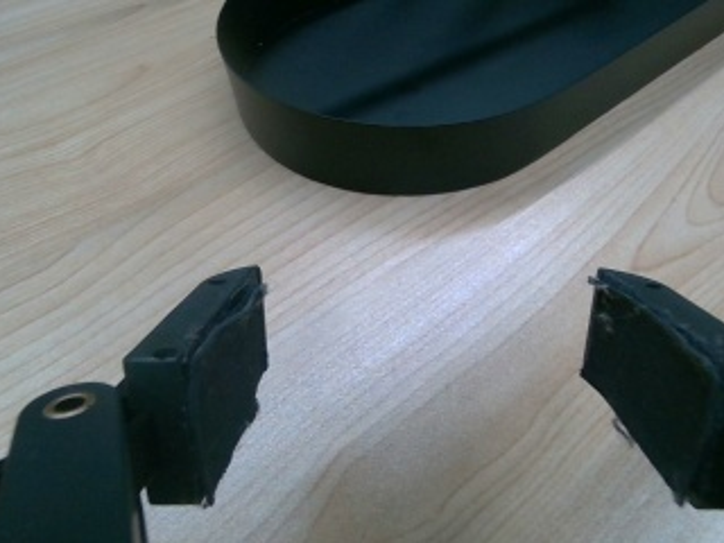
delta depth the spot at pixel column 268, row 292 vs the spot at pixel column 670, row 304 (centimeters)?
About 7.8 cm.

Please report the distance between the lens and the spot at pixel column 98, row 369. Use centimeters.
About 14.5 cm.

Quick one: the spot at pixel column 374, row 225 or the spot at pixel column 5, row 157, which is farther out from the camera?
The spot at pixel column 5, row 157.

What's the depth to the spot at pixel column 313, row 451 (centimeters)?
About 12.7 cm.

Give me the depth of the spot at pixel column 55, row 317. Use centimeters.
About 15.7 cm.

Find the distance between the spot at pixel column 313, row 451 and the spot at pixel column 670, row 304. Use centimeters.
About 9.0 cm.

The spot at pixel column 268, row 292 and the spot at pixel column 98, row 369: distance (centimeters)?
About 5.3 cm.

Now find how far the spot at pixel column 374, row 225 is from the spot at pixel column 55, row 317. Use centimeters.
About 10.6 cm.

